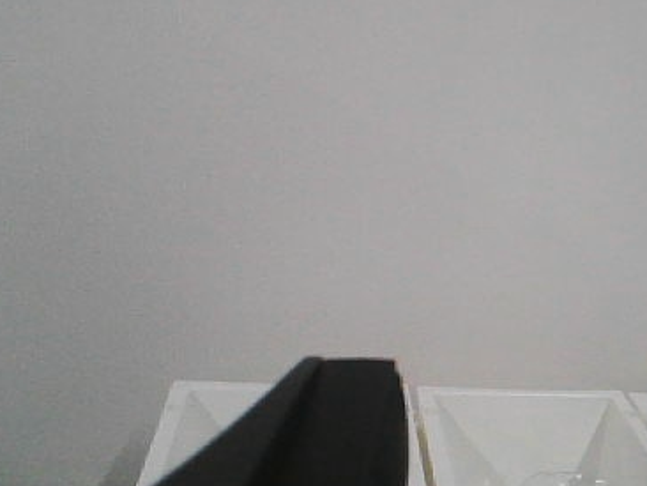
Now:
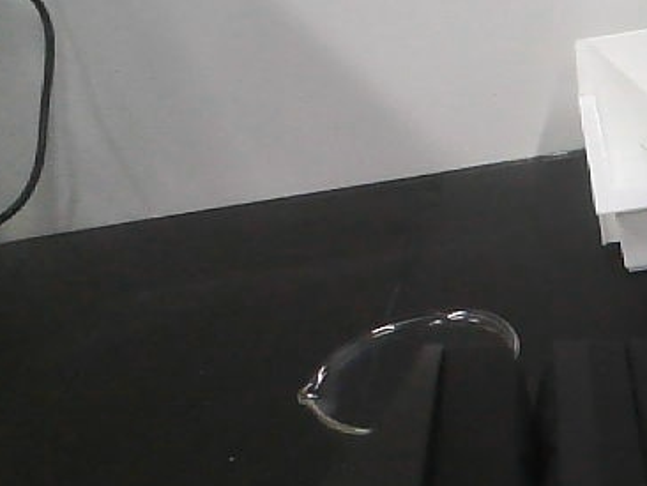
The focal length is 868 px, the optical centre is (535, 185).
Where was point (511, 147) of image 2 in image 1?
[66, 479]
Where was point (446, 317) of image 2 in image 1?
out of view
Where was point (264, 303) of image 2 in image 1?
out of view
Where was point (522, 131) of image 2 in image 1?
[85, 462]
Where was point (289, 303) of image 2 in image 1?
out of view
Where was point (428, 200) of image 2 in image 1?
out of view
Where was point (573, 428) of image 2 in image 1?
on the gripper
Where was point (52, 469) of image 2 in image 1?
out of view
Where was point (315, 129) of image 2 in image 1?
out of view
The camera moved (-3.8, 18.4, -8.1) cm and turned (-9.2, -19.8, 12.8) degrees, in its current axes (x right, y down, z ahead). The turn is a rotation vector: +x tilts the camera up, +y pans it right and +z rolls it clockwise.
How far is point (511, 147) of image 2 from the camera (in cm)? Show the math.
In image 1: (66, 479)
Lens distortion: small
Corrected for the turn = (66, 479) rotated by (9.2, 19.8, -12.8) degrees = (463, 361)
Shift in y = 361 - 147 = 214 px
Pixels from centre = 361 - 185 = 176 px
Depth = (focal length × move down - pixels from centre × move ahead) / shift = (868 × 18.4 - 176 × (-8.1)) / 214 = (15971.2 - (-1425.6)) / 214 = 17396.8 / 214 = 81.3 cm
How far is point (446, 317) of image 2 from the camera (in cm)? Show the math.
In image 1: out of view, so can't triangulate
Depth ≈ 55.7 cm
